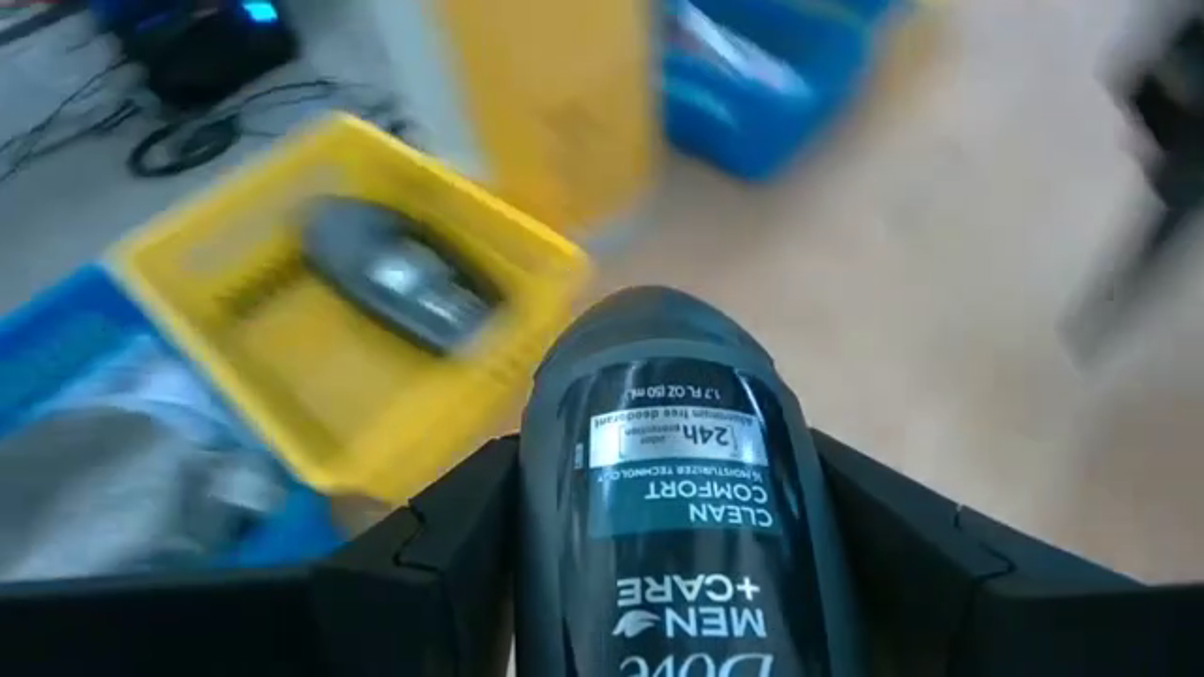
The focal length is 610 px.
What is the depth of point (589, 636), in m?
0.07
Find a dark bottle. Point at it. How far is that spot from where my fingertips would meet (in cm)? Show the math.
Where the fingertips would meet: pixel (663, 451), depth ≈ 11.0 cm
Dark bottle: pixel (668, 489), depth ≈ 7.2 cm
Forward = object depth - fingertip depth = 7.2 - 11.0 = -3.8 cm
Right of the fingertips ≈ -0.3 cm
Down from the fingertips ≈ -0.2 cm
Total distance = sqrt(forward^2 + right^2 + down^2) = sqrt((-3.8)^2 + (-0.3)^2 + (-0.2)^2) = 3.8 cm
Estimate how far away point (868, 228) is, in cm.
27.4
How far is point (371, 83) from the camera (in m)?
1.91
